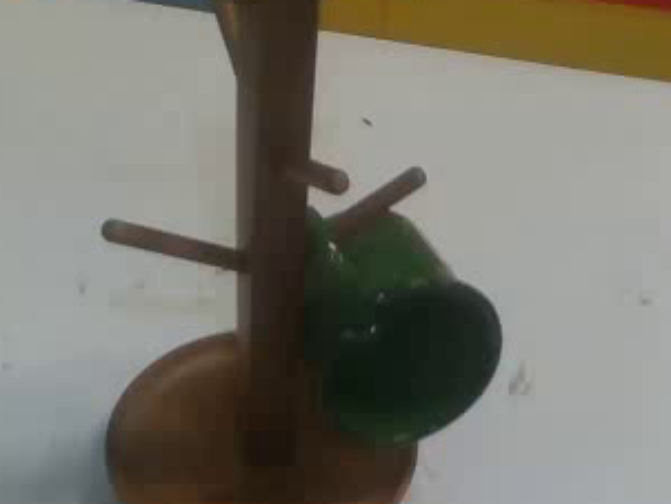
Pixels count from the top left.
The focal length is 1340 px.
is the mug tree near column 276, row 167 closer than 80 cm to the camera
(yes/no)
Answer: Yes
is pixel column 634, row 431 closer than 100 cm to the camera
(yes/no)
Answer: Yes
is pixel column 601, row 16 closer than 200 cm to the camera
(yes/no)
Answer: Yes
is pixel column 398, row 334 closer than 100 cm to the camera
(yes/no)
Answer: Yes
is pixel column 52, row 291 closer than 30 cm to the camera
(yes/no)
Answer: No
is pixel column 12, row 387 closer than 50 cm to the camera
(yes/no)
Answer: No
